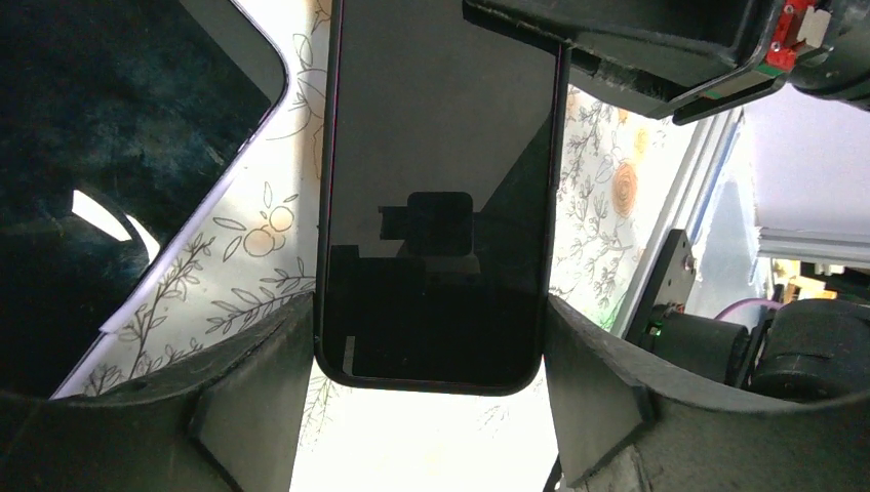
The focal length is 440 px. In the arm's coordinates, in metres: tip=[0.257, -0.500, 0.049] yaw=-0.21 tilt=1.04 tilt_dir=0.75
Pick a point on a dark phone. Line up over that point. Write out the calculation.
Dark phone: at (442, 146)
Going straight down, the gripper lands at: (430, 306)
Error right in the image: about -0.004 m
Error up in the image: about 0.052 m
Image right, in the arm's axes = (cos(yaw), sin(yaw)) = (cos(-0.21), sin(-0.21)) = (0.978, -0.208)
Image up, in the arm's axes = (-sin(yaw), cos(yaw)) = (0.208, 0.978)
Move = error right * image right + error up * image up = -0.004 * (0.978, -0.208) + 0.052 * (0.208, 0.978) = (0.007, 0.052) m
New position = tip + move = (0.257, -0.500) + (0.007, 0.052) = (0.264, -0.448) m
Length of the move = sqrt(0.007^2 + 0.052^2) = 0.052 m
Already lined up (within 0.02 m)? 0.052 >= 0.02, so no
